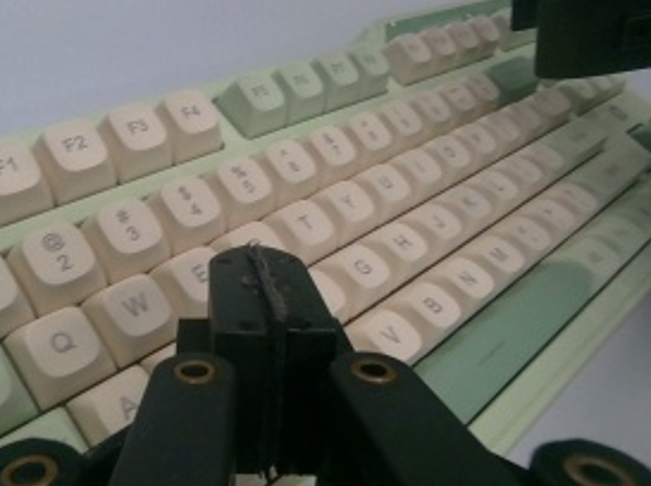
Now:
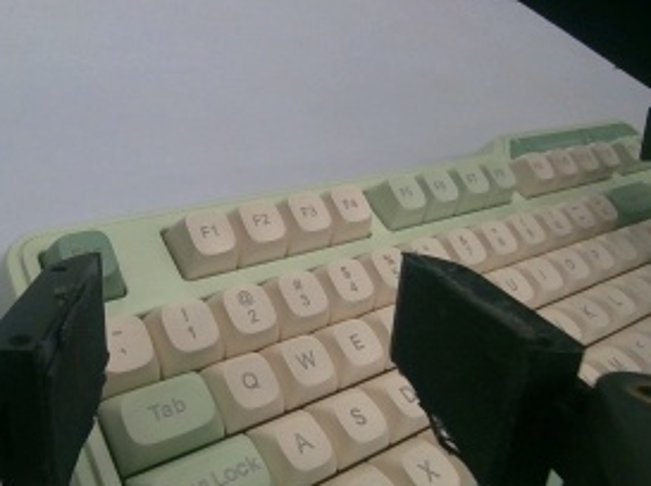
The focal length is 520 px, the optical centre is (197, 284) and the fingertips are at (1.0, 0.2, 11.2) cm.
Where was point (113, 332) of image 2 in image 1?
out of view
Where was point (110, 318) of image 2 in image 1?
out of view
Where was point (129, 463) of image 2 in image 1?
out of view
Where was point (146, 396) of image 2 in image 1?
out of view
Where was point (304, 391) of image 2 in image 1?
[134, 343]
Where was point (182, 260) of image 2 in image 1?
out of view
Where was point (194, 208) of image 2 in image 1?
out of view
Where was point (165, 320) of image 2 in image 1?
out of view
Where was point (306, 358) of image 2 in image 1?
[136, 303]
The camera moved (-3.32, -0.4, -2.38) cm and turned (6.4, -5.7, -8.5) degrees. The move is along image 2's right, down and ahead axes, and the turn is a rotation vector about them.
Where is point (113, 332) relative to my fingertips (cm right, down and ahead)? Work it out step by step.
Match in image 1: out of view, so can't triangulate
Estimated depth ≈ 12.7 cm
Right of the camera = (x − centre x) × depth / focal length = (113 − 197) × 12.7 / 520 = -2.1 cm
Down from the camera = (y − centre y) × depth / focal length = (332 − 284) × 12.7 / 520 = 1.2 cm
From the fingertips = (right, down, depth) − fingertips = (-2.1, 1.2, 12.7) − (1.0, 0.2, 11.2) = (-3.1, 1.0, 1.5) cm
Would the fingertips close on that exact spot? maybe
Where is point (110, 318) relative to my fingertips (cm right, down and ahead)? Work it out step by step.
Match in image 1: out of view, so can't triangulate
Estimated depth ≈ 12.9 cm
Right of the camera = (x − centre x) × depth / focal length = (110 − 197) × 12.9 / 520 = -2.2 cm
Down from the camera = (y − centre y) × depth / focal length = (318 − 284) × 12.9 / 520 = 0.8 cm
From the fingertips = (right, down, depth) − fingertips = (-2.2, 0.8, 12.9) − (1.0, 0.2, 11.2) = (-3.2, 0.6, 1.7) cm
Would the fingertips close on that exact spot? maybe
